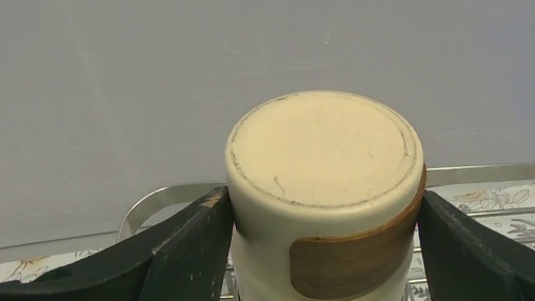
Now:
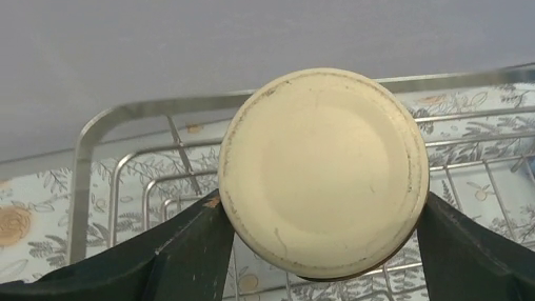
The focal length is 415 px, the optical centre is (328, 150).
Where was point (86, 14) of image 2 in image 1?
[155, 95]
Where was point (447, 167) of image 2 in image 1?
hidden
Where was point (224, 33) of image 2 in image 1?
hidden
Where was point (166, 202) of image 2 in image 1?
hidden
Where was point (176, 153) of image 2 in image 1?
hidden
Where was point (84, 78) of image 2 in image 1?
[140, 157]
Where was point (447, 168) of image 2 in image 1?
hidden
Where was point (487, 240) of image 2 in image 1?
on the gripper
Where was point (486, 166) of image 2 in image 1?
out of view
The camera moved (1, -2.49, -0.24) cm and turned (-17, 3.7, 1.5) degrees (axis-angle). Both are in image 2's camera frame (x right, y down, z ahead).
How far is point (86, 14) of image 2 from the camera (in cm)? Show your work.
Same point in image 1: (155, 95)
Lens distortion: small
Corrected for the turn = (155, 95) rotated by (17, -3.7, -1.5) degrees = (102, -38)
Shift in y = -38 − 14 = -52 px
Pixels from centre = -38 − 150 = -188 px
Depth = (focal length × move down − pixels from centre × move ahead) ÷ shift = (415 × (-2.49) − (-188) × (-0.24)) ÷ (-52) = (-1033.35 − 45.12) ÷ (-52) = -1078.47 ÷ (-52) = 20.7 cm
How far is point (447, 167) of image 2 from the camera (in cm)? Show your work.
Same point in image 1: hidden, so can't triangulate
Depth by eye ≈ 31.4 cm
